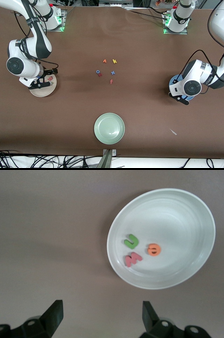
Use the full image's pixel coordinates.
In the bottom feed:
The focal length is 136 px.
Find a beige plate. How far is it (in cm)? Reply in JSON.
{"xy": [196, 222], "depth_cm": 24.6}
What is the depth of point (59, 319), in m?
0.141
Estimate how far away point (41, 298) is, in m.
0.349
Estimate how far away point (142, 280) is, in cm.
30.0
